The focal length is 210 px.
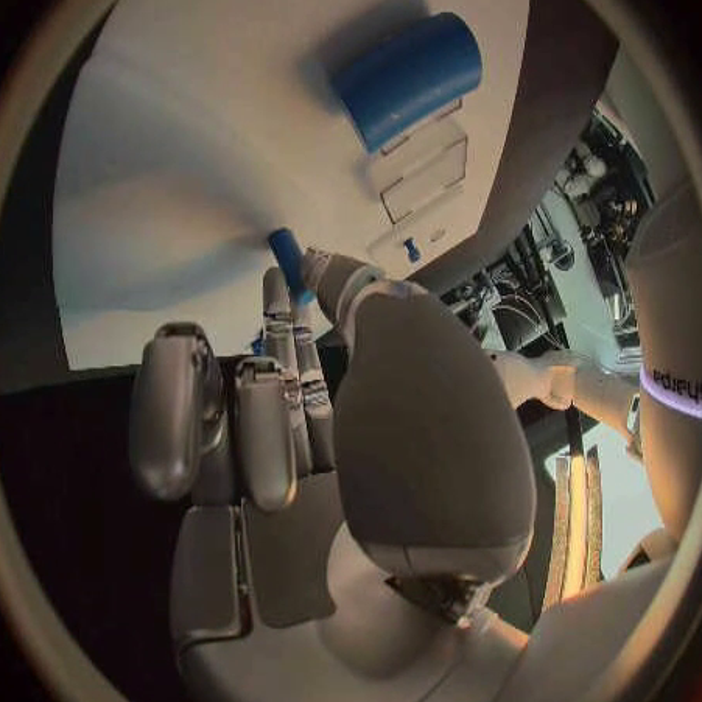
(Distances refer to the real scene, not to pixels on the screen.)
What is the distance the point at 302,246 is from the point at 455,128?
13.6cm

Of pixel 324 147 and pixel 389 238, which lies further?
pixel 389 238

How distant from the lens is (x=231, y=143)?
70 mm

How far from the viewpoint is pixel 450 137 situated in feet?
0.329

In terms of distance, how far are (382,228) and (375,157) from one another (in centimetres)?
7.7

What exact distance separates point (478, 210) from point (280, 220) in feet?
0.852

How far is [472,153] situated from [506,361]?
42.0 centimetres

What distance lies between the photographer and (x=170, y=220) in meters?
0.080

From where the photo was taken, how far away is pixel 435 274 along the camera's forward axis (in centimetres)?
41.0

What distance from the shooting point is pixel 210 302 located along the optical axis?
0.163m

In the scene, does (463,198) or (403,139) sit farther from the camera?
(463,198)

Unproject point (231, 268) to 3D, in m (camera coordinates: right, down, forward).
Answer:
(-0.093, -0.051, 0.142)

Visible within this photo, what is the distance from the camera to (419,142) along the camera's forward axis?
102 mm

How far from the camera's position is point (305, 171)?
0.104 m

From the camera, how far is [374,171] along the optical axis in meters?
0.122

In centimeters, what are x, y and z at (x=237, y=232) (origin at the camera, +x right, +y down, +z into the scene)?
(-7.5, -6.2, 11.8)

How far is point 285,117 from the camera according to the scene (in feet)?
0.235

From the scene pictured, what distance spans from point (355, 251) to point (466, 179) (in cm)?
12.8

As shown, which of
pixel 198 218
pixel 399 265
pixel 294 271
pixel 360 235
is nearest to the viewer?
pixel 198 218

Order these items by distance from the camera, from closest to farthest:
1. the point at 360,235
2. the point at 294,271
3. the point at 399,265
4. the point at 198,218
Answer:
the point at 198,218 → the point at 294,271 → the point at 360,235 → the point at 399,265

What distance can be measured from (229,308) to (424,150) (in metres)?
0.199

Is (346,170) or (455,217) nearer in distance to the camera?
(346,170)

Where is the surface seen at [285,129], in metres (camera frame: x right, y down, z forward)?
(-0.031, -0.085, 0.077)
